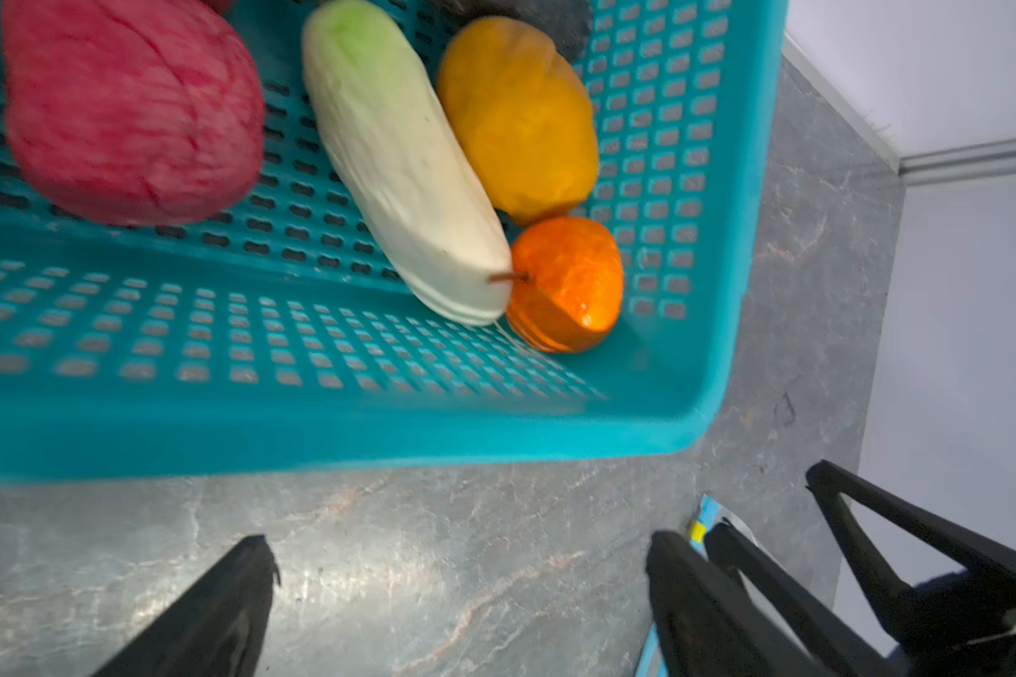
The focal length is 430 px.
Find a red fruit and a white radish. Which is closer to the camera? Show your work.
Red fruit: at (128, 91), depth ≈ 10.5 cm
White radish: at (402, 157), depth ≈ 15.9 cm
Depths: 10.5 < 15.9
Closer to the camera: red fruit
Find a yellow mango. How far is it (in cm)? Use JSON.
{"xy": [520, 118], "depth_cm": 17.2}
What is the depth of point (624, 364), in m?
0.196
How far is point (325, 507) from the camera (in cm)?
20.6
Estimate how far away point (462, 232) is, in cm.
16.8
